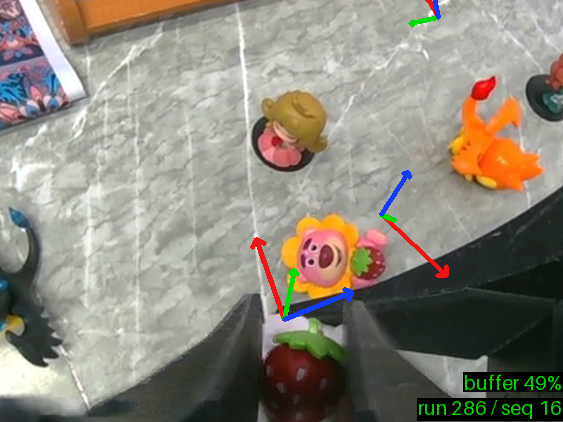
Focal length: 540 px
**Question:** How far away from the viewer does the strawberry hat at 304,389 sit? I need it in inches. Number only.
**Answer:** 5.0

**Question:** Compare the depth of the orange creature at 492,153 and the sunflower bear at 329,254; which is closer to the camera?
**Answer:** sunflower bear

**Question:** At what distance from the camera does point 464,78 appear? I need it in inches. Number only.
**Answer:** 17.9

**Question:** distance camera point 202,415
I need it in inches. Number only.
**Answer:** 2.9

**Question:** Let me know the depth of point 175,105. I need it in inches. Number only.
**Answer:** 15.2

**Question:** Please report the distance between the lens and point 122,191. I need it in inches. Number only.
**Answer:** 14.1

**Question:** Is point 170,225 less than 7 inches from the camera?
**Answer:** no

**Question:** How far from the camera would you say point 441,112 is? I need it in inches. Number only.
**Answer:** 17.2

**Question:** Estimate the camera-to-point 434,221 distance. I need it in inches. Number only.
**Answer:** 15.9

